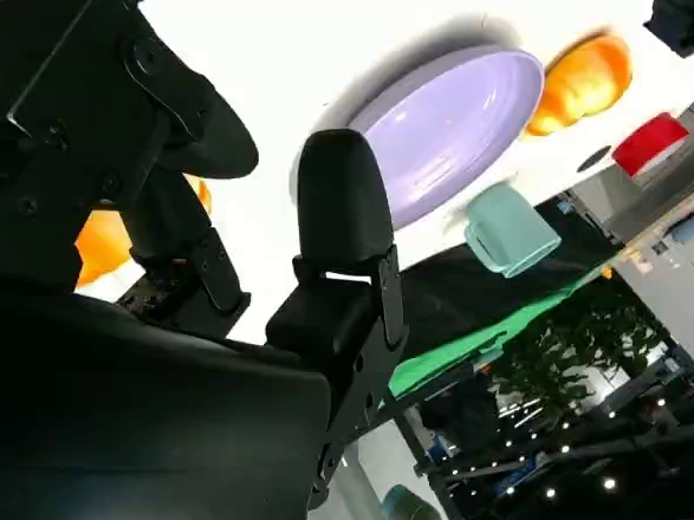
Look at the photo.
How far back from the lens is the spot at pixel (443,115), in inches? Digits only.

13.7

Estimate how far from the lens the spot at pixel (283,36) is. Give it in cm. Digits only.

22.5

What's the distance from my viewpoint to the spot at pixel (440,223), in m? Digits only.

0.572

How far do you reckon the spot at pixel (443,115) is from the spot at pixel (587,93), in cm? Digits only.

12.4

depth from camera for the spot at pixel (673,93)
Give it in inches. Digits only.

24.1

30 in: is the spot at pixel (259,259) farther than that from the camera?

no

